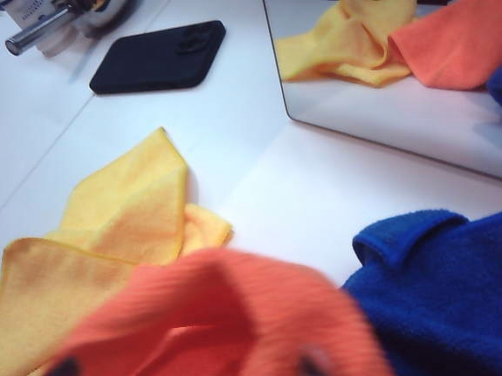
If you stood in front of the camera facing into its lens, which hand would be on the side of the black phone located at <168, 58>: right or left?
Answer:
Right
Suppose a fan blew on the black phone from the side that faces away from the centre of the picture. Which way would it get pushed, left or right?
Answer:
Right
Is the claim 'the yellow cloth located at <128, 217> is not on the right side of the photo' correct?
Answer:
Yes
